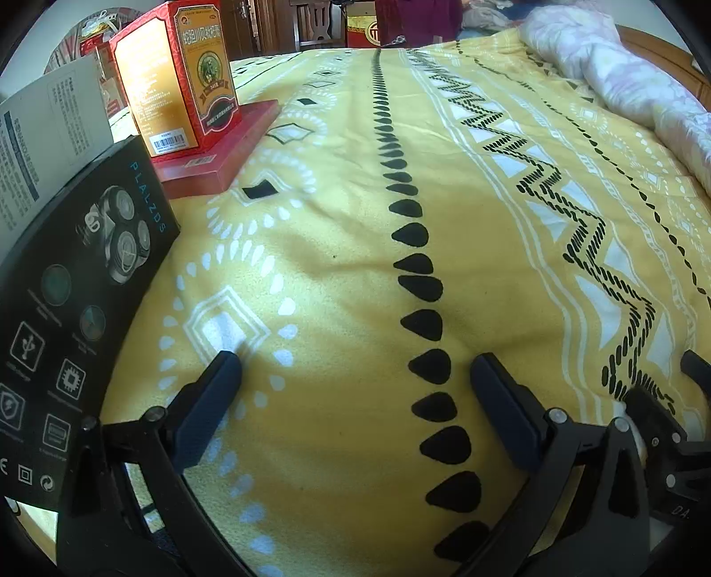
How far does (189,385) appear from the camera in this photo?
2.96 inches

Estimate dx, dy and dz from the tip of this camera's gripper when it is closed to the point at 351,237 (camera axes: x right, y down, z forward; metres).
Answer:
(0.001, -0.057, 0.003)

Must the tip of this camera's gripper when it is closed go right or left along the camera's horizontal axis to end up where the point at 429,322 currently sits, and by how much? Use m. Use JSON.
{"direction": "right", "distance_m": 0.031}

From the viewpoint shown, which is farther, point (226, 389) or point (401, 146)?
point (401, 146)

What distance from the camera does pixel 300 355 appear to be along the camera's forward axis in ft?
0.322

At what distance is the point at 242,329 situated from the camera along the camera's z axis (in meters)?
0.105

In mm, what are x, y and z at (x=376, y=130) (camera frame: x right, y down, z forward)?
(23, -139, 223)

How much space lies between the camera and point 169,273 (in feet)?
0.418

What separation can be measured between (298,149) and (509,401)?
21.3 centimetres

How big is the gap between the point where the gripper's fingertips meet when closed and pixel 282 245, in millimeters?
62

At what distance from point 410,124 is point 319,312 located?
22.3 cm

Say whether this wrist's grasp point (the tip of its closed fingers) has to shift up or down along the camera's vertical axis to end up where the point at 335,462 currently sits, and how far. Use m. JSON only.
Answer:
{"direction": "down", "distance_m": 0.022}

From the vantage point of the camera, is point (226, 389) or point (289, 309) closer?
point (226, 389)

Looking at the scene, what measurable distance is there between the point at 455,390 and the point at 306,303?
0.068 metres

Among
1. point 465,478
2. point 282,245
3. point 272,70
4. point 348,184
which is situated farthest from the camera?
point 272,70

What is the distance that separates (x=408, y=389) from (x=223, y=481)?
0.074 m

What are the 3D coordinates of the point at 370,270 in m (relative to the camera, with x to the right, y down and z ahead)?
(0.009, -0.005, 0.121)

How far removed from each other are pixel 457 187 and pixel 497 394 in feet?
0.440

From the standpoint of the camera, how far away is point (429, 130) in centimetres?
22.9

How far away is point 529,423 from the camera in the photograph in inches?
2.21

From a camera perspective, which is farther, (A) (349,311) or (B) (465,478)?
(A) (349,311)

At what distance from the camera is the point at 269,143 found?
0.679 ft

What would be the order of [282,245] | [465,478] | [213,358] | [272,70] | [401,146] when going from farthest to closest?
[272,70]
[401,146]
[282,245]
[213,358]
[465,478]

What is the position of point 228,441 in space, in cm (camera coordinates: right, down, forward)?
(-4.3, 5.6, 7.7)

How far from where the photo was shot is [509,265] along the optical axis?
0.393ft

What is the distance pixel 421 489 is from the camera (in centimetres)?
6.5

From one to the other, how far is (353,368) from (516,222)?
127 millimetres
